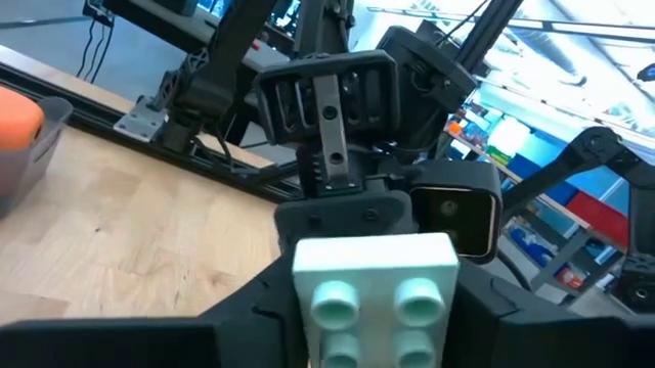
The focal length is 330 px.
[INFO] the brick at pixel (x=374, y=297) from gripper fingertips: 4 cm
